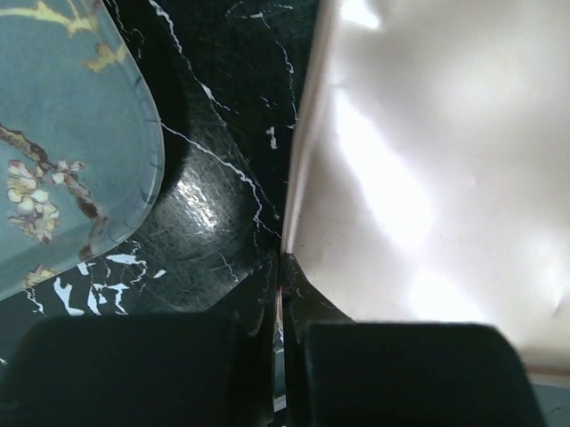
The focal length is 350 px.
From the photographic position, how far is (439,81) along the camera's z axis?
0.426 feet

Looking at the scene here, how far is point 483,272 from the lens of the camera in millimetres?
157

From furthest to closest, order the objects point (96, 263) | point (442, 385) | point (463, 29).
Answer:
point (96, 263)
point (463, 29)
point (442, 385)

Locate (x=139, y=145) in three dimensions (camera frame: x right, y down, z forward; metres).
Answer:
(-0.056, -0.027, 0.131)

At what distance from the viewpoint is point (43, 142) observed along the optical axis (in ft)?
0.42

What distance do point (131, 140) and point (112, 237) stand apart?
0.120 feet

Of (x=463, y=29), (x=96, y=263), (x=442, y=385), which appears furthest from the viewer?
(x=96, y=263)

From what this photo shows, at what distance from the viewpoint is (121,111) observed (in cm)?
12.7

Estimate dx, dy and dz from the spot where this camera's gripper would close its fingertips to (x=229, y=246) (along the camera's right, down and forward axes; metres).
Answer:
(-0.023, -0.006, 0.001)

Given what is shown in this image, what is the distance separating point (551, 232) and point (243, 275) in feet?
0.45

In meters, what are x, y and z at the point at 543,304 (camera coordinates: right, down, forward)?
(0.121, 0.042, 0.162)

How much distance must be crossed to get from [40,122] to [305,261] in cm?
11.7

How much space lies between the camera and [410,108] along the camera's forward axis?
133 millimetres

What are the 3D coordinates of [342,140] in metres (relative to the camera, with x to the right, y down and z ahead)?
(0.022, -0.030, 0.137)

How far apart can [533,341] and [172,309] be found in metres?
0.18

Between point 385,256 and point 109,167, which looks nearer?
point 109,167

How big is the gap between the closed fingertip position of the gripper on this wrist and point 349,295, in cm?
3.8

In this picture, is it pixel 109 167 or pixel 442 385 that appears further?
pixel 109 167

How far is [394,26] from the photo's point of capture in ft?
0.40

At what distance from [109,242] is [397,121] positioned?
0.12m

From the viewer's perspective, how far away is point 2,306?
0.15m

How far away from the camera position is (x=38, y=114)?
126mm

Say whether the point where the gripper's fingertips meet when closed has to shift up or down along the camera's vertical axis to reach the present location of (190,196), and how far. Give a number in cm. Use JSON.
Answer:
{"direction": "up", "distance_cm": 2.8}

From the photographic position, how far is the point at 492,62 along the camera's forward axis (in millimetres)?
128

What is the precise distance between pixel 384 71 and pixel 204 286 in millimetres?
116

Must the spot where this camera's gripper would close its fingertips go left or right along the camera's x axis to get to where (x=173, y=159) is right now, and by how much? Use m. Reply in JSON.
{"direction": "left", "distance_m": 0.043}
